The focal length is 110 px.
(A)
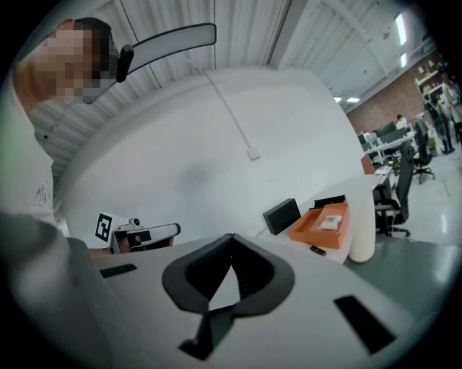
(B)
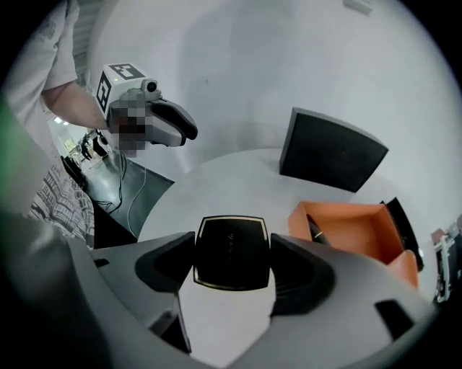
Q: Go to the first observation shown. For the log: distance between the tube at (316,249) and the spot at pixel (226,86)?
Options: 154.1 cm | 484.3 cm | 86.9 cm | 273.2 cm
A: 154.1 cm
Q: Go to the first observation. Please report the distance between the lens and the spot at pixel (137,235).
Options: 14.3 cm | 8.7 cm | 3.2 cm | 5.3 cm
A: 14.3 cm
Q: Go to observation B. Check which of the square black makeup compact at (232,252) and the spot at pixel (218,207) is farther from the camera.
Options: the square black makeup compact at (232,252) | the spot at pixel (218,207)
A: the spot at pixel (218,207)
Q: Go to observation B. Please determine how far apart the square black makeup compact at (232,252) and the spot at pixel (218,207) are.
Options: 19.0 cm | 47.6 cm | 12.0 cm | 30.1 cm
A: 12.0 cm
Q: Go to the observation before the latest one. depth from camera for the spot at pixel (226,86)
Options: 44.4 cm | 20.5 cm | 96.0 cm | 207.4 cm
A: 96.0 cm
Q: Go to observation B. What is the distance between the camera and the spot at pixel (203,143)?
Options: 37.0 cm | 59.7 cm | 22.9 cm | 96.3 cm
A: 59.7 cm
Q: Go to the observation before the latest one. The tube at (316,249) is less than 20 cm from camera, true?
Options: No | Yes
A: No
